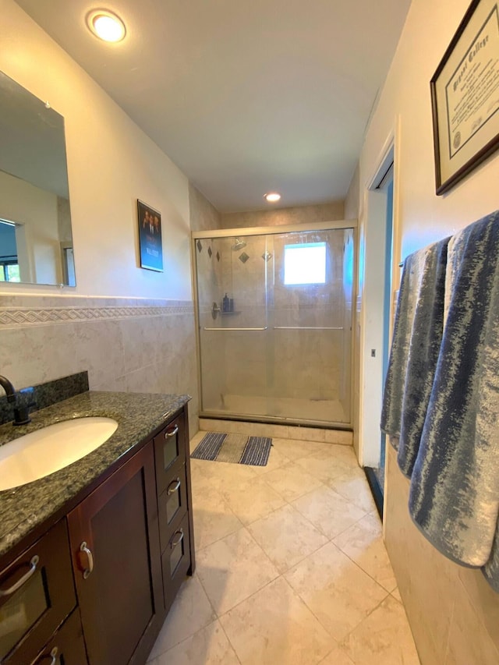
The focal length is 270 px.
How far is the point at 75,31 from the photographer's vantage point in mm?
1147

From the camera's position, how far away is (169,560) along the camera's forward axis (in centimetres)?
109

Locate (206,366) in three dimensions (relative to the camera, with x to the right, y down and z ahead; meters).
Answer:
(-0.47, 0.37, 2.89)

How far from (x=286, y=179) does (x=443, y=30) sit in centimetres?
182

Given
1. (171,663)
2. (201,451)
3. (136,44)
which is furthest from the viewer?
(201,451)

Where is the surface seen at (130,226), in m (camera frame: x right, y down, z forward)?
(-0.76, -0.68, 1.72)

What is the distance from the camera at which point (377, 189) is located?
5.97 feet

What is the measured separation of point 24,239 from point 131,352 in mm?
812

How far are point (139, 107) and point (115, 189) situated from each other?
20.2 inches

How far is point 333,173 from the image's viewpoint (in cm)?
243

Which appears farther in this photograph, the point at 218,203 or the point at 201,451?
the point at 218,203

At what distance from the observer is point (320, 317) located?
299 cm

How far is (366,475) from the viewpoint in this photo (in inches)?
79.4

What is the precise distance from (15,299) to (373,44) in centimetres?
190

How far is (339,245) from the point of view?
269cm

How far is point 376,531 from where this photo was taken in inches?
60.0

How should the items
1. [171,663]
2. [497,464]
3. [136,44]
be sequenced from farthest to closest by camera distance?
[136,44] → [171,663] → [497,464]

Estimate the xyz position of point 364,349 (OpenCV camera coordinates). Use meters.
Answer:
(0.85, 0.13, 1.97)

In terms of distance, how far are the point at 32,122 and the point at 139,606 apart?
1891mm

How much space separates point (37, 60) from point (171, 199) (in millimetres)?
1122

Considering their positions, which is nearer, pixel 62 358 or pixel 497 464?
pixel 497 464

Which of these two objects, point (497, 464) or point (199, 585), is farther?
point (199, 585)

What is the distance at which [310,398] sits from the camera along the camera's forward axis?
3.06 m
